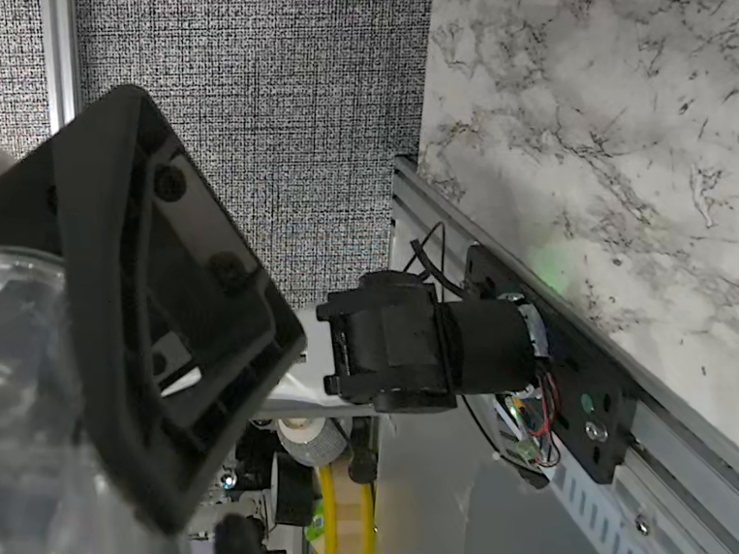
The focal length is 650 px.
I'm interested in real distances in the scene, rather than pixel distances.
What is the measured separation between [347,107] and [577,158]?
34.4 centimetres

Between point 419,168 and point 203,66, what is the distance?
0.846ft

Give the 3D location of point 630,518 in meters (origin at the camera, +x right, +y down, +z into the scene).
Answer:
(0.138, 0.125, 0.446)

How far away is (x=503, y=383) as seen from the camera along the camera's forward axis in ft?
1.655

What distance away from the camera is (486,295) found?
1.900 feet

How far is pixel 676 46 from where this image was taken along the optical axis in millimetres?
381

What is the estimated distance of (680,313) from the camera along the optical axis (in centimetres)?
40.1

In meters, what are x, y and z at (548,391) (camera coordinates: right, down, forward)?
(0.111, 0.069, 0.501)

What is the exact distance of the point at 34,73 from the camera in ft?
2.070

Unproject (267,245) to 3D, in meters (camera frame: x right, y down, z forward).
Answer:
(-0.128, -0.036, 0.796)

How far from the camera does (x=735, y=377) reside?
37.4cm

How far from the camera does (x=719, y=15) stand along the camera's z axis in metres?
0.355

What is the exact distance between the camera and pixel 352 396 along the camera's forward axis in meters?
0.479

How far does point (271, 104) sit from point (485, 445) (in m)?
0.388

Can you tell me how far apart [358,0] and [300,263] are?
0.301m

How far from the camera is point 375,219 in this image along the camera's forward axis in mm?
822

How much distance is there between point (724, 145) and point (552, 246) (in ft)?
0.512
